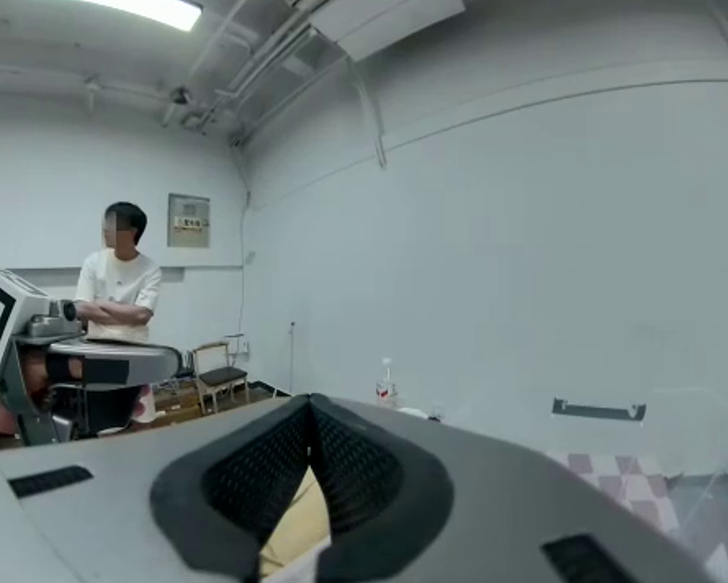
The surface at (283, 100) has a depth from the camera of 6 ft.
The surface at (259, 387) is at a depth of 8 ft.
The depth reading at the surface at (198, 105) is 5 ft.
